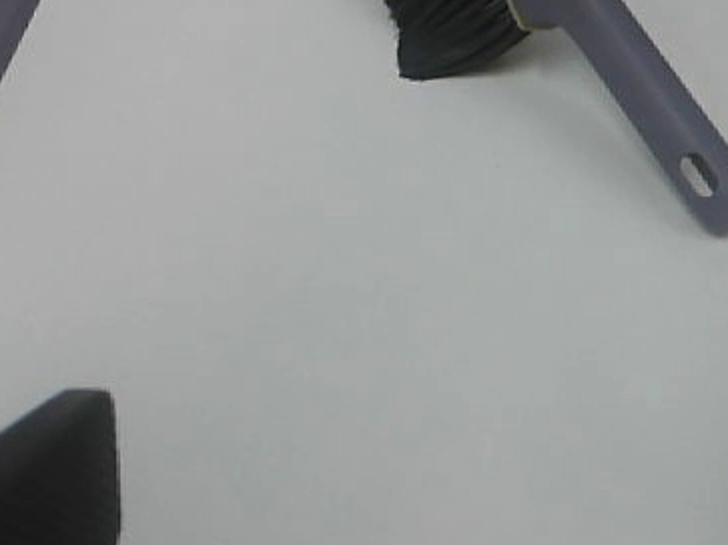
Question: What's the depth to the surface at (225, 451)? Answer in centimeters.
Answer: Approx. 41.5 centimeters.

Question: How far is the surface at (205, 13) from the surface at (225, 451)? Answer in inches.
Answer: Approx. 11.5 inches.

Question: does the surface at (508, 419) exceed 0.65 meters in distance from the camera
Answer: No.

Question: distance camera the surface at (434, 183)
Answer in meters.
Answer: Approx. 0.495 meters.

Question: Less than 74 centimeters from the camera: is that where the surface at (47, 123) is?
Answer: Yes.

